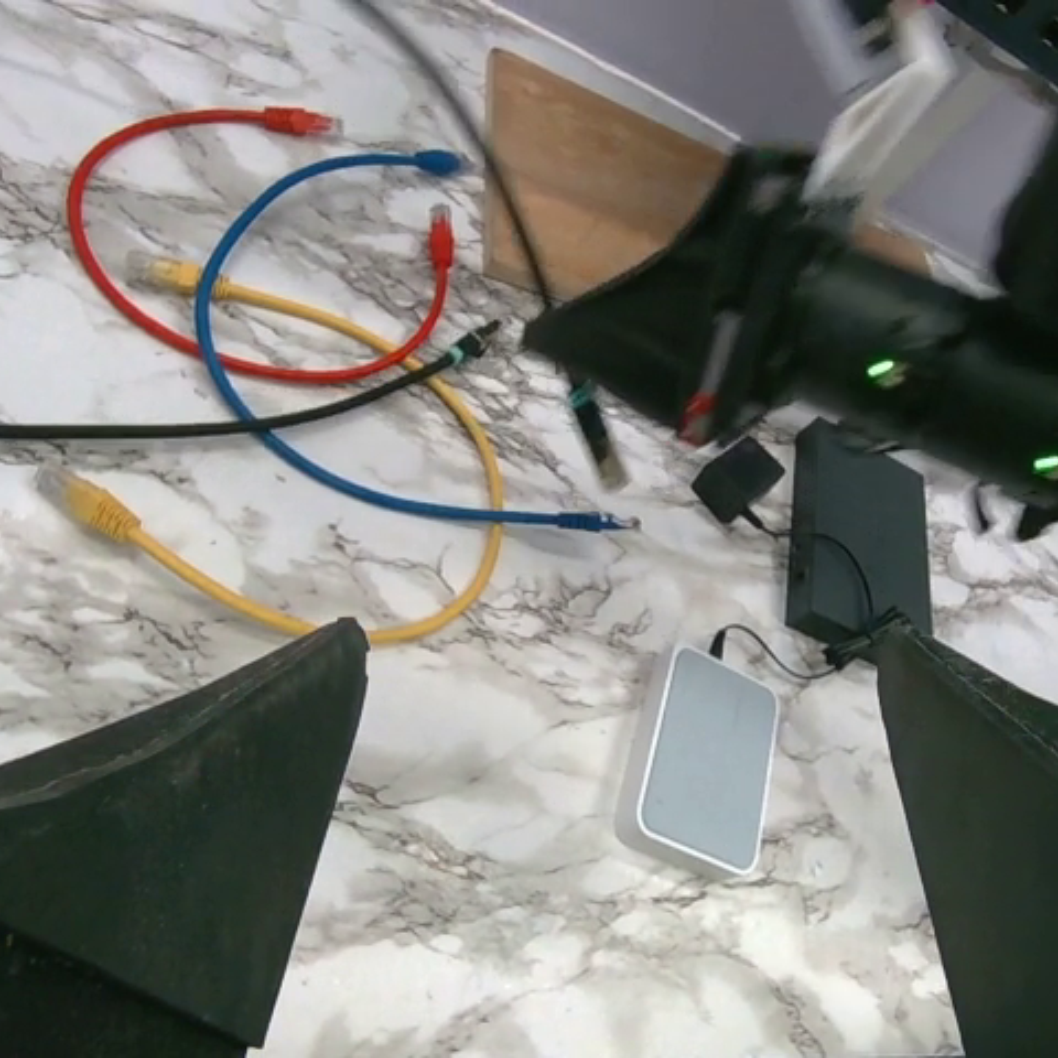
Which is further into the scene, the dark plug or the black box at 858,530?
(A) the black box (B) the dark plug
A
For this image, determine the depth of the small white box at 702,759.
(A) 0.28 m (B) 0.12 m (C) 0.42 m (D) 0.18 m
C
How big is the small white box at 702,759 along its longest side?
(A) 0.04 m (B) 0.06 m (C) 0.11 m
C
